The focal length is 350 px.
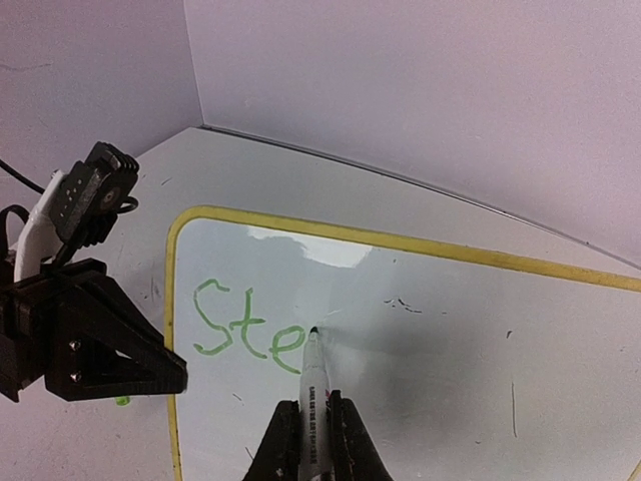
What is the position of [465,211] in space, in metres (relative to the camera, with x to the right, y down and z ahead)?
(0.222, -0.043, 0.472)

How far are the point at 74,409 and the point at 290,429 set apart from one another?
324 mm

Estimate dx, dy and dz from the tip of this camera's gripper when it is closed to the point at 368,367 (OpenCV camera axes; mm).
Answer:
(22, 5, 52)

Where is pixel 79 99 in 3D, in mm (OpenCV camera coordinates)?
(-430, -260, 498)

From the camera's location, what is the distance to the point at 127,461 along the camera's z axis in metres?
0.230

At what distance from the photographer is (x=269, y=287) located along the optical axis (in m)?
0.152

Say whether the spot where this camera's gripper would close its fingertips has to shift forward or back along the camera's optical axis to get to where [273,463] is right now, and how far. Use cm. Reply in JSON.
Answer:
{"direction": "back", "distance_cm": 3.2}

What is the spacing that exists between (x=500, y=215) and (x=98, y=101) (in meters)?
0.729

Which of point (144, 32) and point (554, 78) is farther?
point (144, 32)

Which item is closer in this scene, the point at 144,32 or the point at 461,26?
the point at 461,26

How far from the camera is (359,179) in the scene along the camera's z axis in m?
0.541

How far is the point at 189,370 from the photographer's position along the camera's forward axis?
16.9 cm

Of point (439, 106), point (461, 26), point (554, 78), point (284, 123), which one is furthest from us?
point (284, 123)

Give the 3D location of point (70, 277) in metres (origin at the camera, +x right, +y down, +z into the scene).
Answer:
(-0.143, 0.021, 0.168)

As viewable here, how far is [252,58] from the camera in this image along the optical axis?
599mm

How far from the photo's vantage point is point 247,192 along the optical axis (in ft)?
1.718

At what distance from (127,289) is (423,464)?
375mm

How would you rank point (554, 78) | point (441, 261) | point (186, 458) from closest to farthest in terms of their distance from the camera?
point (441, 261)
point (186, 458)
point (554, 78)

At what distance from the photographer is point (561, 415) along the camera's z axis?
0.410ft

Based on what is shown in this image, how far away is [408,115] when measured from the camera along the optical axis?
50.7 cm

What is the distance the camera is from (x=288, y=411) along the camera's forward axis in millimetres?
84

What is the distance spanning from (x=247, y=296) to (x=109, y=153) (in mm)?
100

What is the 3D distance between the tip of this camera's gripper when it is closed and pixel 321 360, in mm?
30

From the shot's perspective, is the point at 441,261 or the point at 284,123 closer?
the point at 441,261

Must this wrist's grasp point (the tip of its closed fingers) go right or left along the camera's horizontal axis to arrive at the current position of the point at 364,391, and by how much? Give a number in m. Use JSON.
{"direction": "right", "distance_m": 0.021}

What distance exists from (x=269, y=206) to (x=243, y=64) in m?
0.336

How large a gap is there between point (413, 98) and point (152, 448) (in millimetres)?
551
